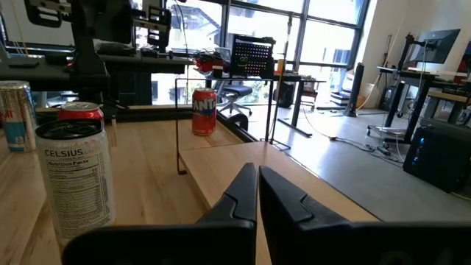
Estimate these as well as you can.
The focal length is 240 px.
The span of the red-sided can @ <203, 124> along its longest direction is 124 mm.
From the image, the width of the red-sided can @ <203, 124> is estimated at 60 mm.
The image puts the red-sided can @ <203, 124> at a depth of 638 mm.
